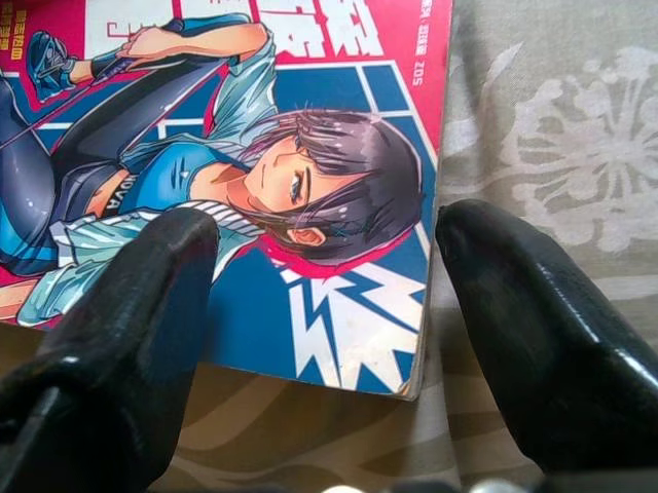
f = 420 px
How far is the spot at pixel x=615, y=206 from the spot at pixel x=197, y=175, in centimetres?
Around 11.5 centimetres
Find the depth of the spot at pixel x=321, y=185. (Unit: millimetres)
Around 112 millimetres
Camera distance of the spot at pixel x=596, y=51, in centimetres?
Around 12.0 centimetres
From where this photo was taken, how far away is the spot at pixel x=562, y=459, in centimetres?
Around 6.1 centimetres
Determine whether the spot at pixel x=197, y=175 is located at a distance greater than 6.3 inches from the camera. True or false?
False
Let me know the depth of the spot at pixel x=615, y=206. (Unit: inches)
Around 4.1 inches
